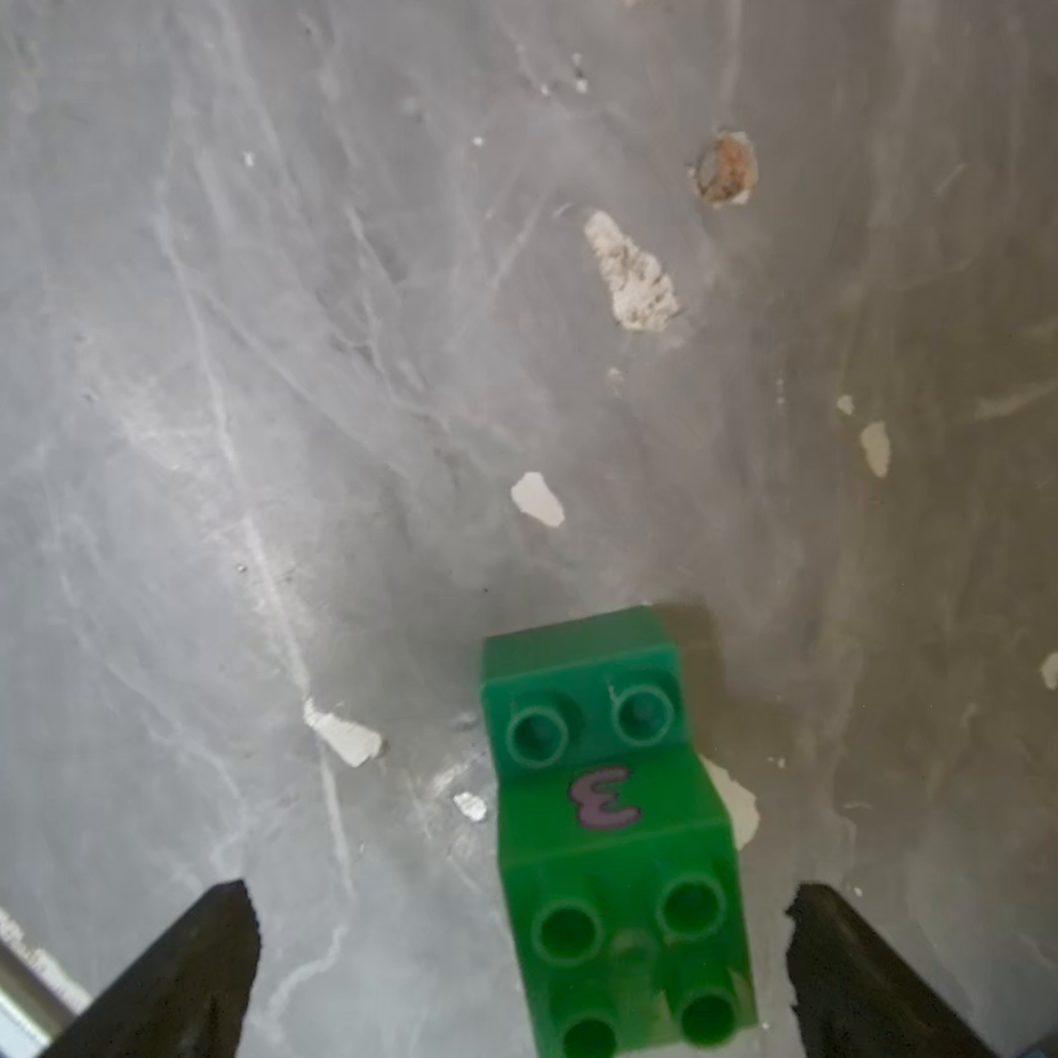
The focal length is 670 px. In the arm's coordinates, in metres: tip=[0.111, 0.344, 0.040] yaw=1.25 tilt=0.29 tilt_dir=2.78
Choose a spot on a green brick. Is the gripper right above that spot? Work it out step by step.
Green brick: at (616, 850)
Going straight down, the gripper lands at: (512, 923)
Error right in the image: about 0.013 m
Error up in the image: about 0.014 m
Image right, in the arm's axes = (cos(yaw), sin(yaw)) = (cos(1.25), sin(1.25)) = (0.315, 0.949)
Image up, in the arm's axes = (-sin(yaw), cos(yaw)) = (-0.949, 0.315)
Move = error right * image right + error up * image up = 0.013 * (0.315, 0.949) + 0.014 * (-0.949, 0.315) = (-0.009, 0.017) m
New position = tip + move = (0.111, 0.344) + (-0.009, 0.017) = (0.102, 0.361) m
Distance to move = sqrt((-0.009)^2 + 0.017^2) = 0.019 m
Lined up (within 0.02 m)? 0.019 < 0.02, so yes
